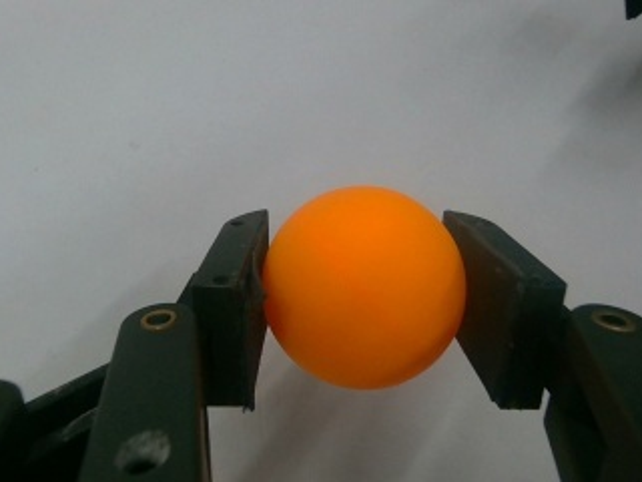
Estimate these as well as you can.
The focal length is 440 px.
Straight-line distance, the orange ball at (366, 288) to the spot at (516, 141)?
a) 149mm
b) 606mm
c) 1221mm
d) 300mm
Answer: a)
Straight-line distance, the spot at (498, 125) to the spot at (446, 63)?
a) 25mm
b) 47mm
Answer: b)
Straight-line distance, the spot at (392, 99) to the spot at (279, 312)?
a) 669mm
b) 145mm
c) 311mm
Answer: b)
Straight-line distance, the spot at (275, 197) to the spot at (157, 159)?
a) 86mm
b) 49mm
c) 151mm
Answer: b)
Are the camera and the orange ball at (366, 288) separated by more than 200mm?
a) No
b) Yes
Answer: a)
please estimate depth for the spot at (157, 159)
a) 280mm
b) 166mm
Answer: b)
